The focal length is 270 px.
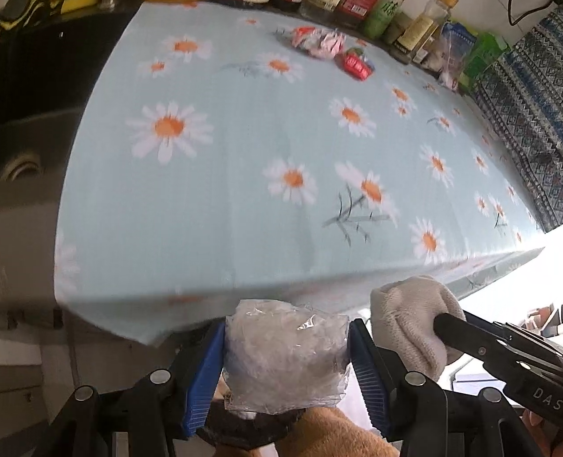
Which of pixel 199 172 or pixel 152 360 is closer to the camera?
pixel 199 172

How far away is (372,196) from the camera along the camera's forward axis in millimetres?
229

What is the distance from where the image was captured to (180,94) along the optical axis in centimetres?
20.5

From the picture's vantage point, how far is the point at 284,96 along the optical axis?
24.7cm

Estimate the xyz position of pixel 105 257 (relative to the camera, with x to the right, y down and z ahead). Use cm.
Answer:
(-10.1, 1.4, 13.4)

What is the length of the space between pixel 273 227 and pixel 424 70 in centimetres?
59.7

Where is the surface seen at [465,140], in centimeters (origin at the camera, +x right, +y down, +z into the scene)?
(33.0, -17.1, 40.1)

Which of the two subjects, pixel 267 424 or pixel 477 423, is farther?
pixel 267 424

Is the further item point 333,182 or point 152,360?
point 152,360

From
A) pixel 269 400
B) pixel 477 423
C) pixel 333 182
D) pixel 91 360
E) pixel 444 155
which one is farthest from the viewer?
pixel 91 360

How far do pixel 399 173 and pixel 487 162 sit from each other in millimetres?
326

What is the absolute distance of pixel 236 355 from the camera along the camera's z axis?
97mm

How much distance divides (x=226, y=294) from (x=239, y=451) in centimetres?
43.2

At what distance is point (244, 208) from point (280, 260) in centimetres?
4.2

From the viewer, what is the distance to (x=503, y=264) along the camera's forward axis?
531mm

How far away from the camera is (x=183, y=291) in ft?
0.477

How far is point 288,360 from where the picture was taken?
9.2cm

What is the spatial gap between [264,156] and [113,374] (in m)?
0.948

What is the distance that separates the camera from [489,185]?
368 mm

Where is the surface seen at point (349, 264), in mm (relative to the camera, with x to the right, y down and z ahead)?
(49, 26, 191)

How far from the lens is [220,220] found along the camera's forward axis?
0.557 feet

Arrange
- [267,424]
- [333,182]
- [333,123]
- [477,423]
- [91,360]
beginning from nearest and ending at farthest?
[477,423], [333,182], [333,123], [267,424], [91,360]

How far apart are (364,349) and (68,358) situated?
1056mm
